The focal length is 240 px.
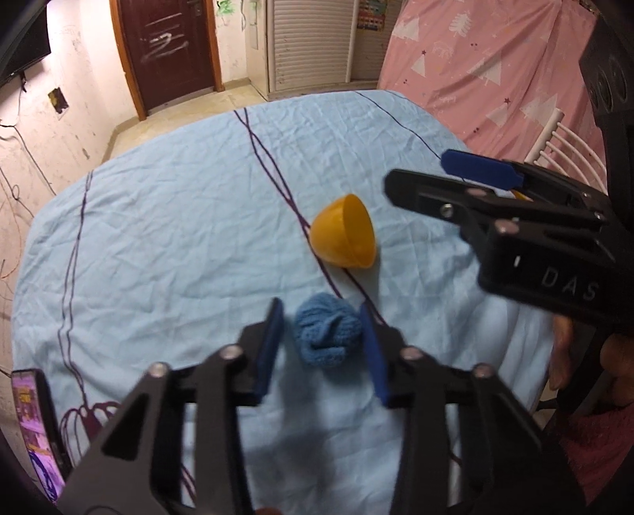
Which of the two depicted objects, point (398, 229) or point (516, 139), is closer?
point (398, 229)

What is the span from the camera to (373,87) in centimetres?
201.4

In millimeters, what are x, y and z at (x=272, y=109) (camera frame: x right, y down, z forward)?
(-57, -164, 247)

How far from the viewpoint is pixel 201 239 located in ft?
0.500

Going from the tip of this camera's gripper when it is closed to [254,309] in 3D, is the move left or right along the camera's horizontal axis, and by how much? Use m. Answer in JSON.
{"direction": "left", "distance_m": 0.037}

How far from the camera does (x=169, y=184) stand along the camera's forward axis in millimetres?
178

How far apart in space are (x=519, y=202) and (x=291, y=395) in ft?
0.428

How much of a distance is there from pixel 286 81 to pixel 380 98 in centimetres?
183.0

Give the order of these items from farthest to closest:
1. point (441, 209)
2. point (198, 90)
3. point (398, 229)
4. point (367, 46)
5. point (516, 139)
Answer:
point (198, 90)
point (367, 46)
point (516, 139)
point (398, 229)
point (441, 209)

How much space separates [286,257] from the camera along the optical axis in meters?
0.150

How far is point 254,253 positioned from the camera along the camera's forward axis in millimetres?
149

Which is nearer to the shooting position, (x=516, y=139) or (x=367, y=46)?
(x=516, y=139)

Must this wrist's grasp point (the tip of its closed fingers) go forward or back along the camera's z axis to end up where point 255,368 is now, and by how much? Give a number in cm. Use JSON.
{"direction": "back", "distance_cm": 5.8}

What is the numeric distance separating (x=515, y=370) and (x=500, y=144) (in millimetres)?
1307

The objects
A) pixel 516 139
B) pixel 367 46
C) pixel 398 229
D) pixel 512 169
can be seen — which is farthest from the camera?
pixel 367 46

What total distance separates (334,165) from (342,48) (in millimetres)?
2115

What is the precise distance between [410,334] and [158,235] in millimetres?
181

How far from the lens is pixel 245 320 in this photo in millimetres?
127

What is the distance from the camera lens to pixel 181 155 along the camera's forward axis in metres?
0.198

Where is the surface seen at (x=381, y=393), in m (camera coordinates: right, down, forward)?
(0.020, 0.047, 0.069)

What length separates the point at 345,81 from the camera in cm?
186.6

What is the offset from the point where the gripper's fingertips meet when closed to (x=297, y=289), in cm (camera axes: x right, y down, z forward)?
(-1.3, -1.2, 0.8)

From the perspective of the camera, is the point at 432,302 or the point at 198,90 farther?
the point at 198,90

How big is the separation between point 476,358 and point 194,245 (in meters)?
0.195

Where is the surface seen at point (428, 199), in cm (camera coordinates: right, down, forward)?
(4.3, -2.0, 8.9)

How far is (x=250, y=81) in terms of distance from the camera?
1.948 meters

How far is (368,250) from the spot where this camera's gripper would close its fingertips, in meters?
0.044
